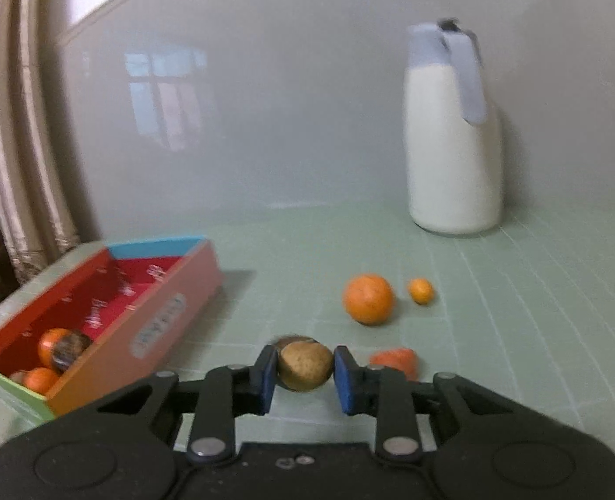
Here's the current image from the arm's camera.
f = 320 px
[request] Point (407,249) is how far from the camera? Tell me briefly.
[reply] The camera sees point (407,249) at a depth of 36.9 centimeters.
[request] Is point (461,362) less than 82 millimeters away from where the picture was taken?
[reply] no
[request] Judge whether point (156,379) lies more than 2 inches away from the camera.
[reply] yes
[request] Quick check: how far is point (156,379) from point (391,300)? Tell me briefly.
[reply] The 3D distance between point (156,379) and point (391,300) comes to 19.2 centimeters.
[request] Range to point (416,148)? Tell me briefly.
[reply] Looking through the camera, point (416,148) is about 37.6 centimeters away.
